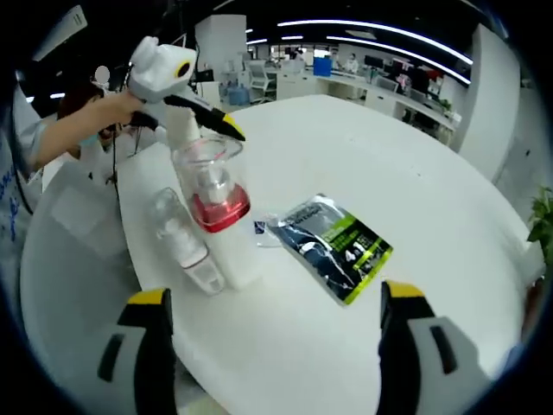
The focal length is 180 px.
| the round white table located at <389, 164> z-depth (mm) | 387 |
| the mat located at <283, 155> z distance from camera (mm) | not in this picture |
